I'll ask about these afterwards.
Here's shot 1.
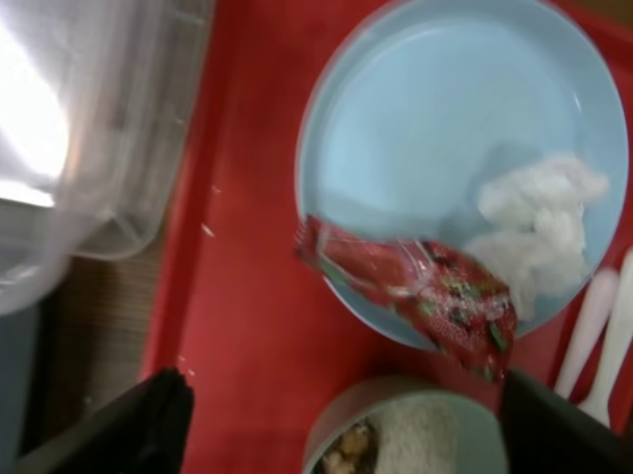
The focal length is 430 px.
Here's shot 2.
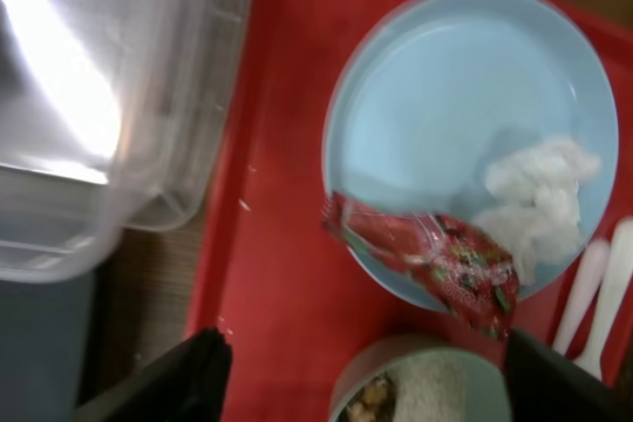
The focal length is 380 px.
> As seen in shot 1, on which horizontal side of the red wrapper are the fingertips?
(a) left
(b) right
a
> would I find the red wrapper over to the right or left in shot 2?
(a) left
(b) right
b
